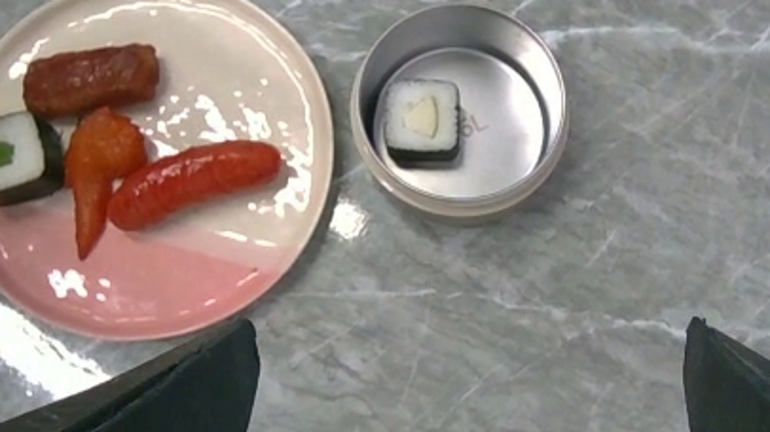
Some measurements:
The forward distance from the fingertips along the gripper's axis to the pink-and-cream plate @ x=116, y=279 is 16.2 centimetres.
I need to move sideways to line up with the pink-and-cream plate @ x=116, y=279, and the move is 20.0 centimetres to the left.
